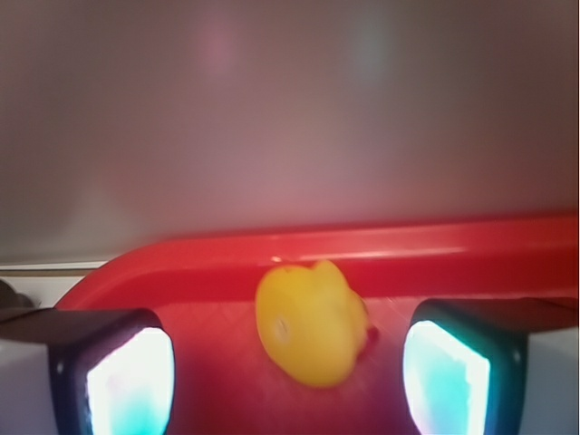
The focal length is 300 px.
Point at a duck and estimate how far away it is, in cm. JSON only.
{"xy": [311, 322], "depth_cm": 7.7}
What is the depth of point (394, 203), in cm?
9.5
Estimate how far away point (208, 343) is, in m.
0.100
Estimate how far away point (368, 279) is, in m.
0.094
